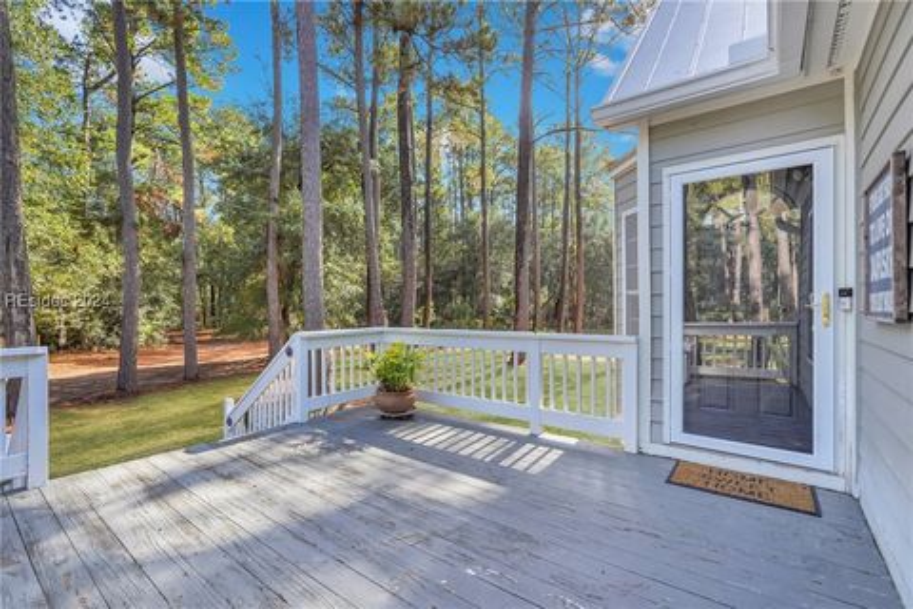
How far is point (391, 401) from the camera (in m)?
4.488
